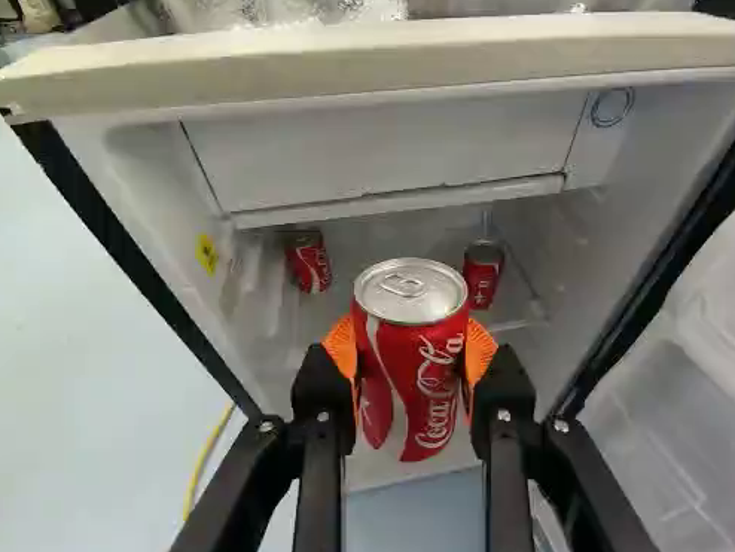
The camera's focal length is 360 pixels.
Query: The spot at <103, 353> and the red soda can located at <409, 371>: which of them is farther from the lens?
Result: the spot at <103, 353>
Query: how much deeper in the frame is the spot at <457, 103> than the spot at <122, 165>
Measure in centimeters.
Result: 6.0 cm
Query: Give me the range from the camera to the spot at <186, 179>. Measure in centimeters.
Result: 29.4 cm
